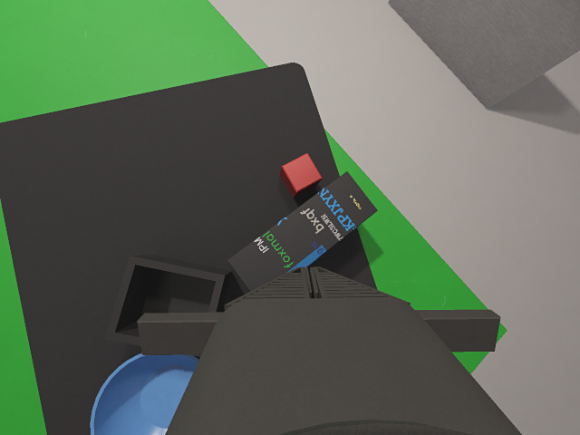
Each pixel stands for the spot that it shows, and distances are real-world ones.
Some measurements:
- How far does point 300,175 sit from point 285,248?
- 0.09 meters
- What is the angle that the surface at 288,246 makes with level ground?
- 0°
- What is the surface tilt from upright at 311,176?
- 89°
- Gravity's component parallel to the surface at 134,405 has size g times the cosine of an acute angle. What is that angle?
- 55°
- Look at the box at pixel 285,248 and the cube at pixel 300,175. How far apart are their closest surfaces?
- 0.01 meters
